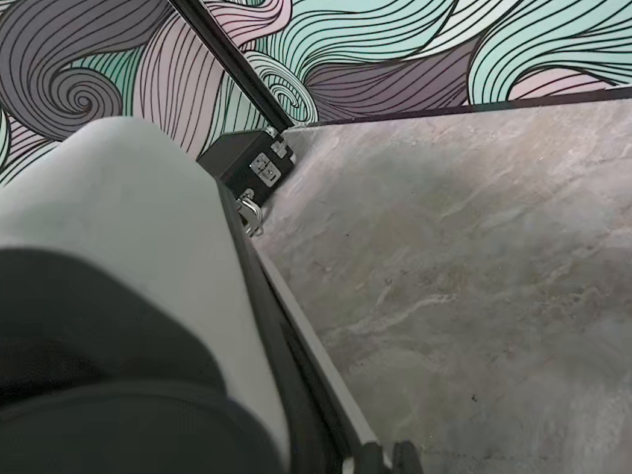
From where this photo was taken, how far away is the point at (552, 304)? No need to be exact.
22 cm.

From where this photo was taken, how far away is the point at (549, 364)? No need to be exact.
20 cm.

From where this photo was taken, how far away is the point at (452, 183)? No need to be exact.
35 cm.

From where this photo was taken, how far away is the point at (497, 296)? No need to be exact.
25 cm.

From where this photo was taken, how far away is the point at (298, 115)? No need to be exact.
75 cm.

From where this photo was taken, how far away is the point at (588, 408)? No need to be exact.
18 cm.

